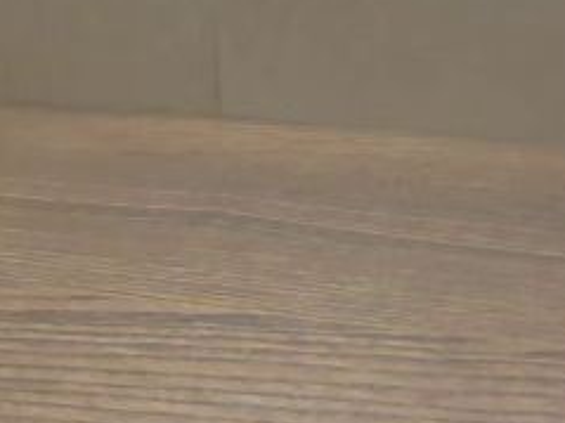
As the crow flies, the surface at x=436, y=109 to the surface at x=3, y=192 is 0.336 meters.
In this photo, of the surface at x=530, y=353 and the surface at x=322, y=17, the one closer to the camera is the surface at x=530, y=353.
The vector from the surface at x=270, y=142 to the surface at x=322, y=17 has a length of 0.105 meters.
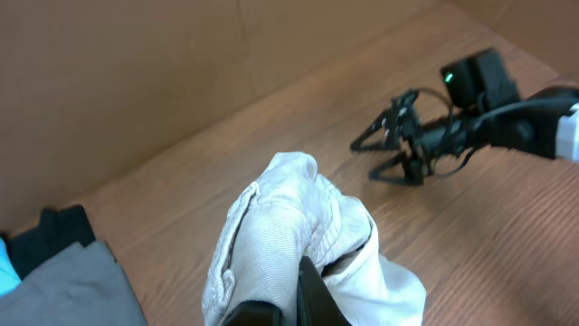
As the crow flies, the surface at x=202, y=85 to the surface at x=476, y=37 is 0.763 meters.
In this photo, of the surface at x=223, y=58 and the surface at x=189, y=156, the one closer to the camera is the surface at x=223, y=58.
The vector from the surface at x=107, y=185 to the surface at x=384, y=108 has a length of 0.646 meters.
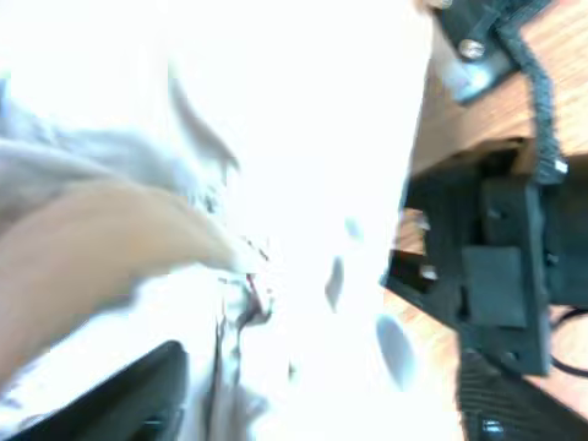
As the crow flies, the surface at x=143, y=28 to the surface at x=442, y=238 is 0.141 meters.
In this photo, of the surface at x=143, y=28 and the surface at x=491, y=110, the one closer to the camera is the surface at x=143, y=28.
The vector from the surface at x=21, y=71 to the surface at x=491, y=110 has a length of 0.245 meters.
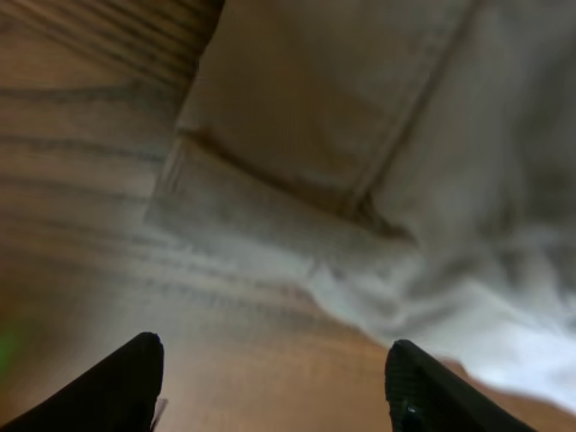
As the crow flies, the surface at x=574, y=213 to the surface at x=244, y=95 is 0.095 meters.
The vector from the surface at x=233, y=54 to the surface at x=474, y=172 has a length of 0.067 meters.
